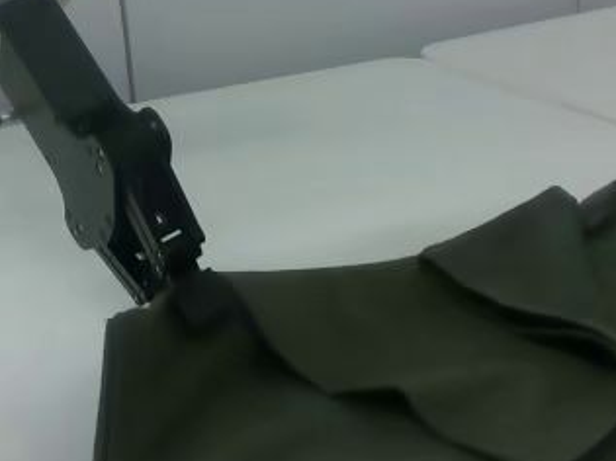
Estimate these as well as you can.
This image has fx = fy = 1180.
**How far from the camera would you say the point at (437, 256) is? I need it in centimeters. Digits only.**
53.1

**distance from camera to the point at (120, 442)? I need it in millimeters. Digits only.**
413

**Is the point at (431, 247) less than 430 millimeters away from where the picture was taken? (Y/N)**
N

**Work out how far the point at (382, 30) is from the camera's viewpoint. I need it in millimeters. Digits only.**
966

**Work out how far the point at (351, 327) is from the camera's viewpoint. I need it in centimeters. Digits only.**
48.5

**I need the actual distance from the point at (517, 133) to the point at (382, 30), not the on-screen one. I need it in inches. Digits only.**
10.6

